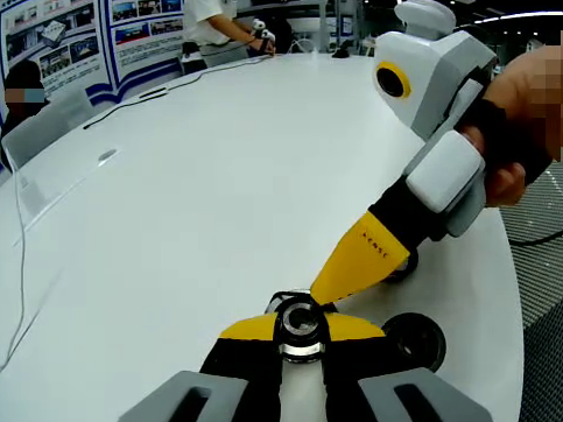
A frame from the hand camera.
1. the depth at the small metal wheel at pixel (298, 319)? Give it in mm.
Maybe 130 millimetres.
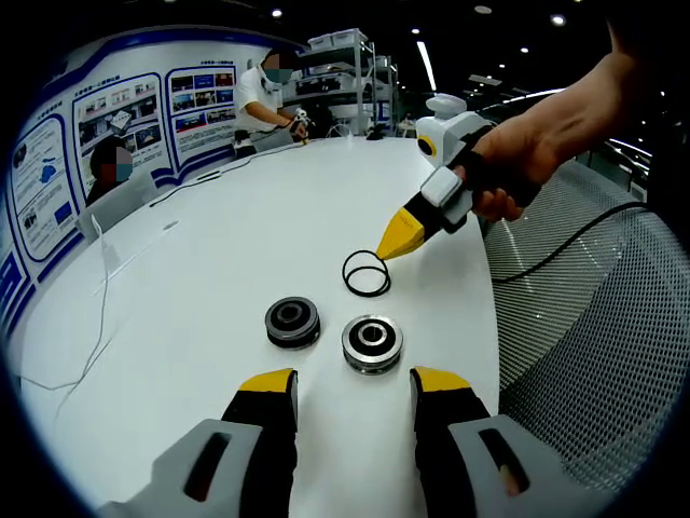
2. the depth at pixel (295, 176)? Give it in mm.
Maybe 583 millimetres.
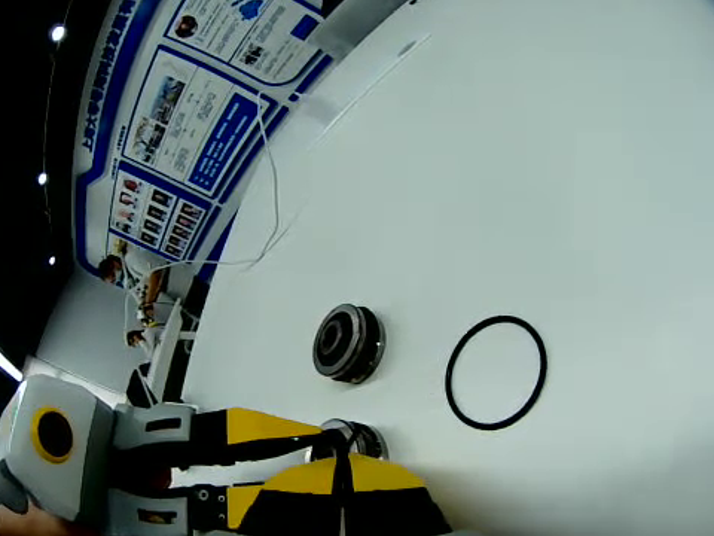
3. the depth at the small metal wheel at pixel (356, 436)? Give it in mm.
Maybe 123 millimetres.
